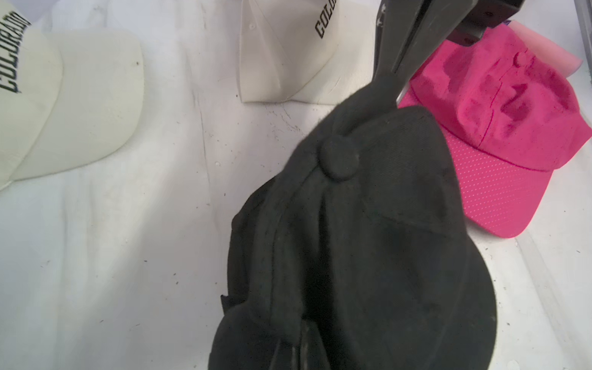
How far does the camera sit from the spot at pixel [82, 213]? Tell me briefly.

The spot at pixel [82, 213] appears at a camera distance of 23.7cm.

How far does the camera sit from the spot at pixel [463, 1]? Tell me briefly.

The spot at pixel [463, 1] appears at a camera distance of 13.4cm.

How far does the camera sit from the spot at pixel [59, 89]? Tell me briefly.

The spot at pixel [59, 89] appears at a camera distance of 26.1cm.

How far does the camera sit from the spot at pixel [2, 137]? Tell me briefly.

The spot at pixel [2, 137] appears at a camera distance of 23.4cm.

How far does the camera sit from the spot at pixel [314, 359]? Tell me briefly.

The spot at pixel [314, 359] appears at a camera distance of 7.2cm.

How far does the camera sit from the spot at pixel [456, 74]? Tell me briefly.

The spot at pixel [456, 74] appears at a camera distance of 27.7cm.

